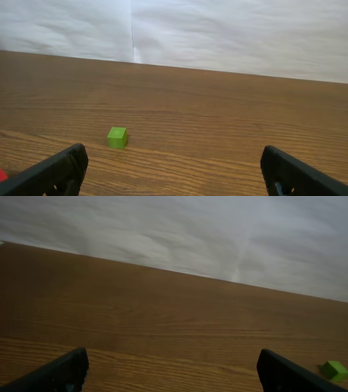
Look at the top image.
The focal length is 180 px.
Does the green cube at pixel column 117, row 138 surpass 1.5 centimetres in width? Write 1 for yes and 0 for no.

1

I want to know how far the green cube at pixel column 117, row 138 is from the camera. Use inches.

12.0 inches

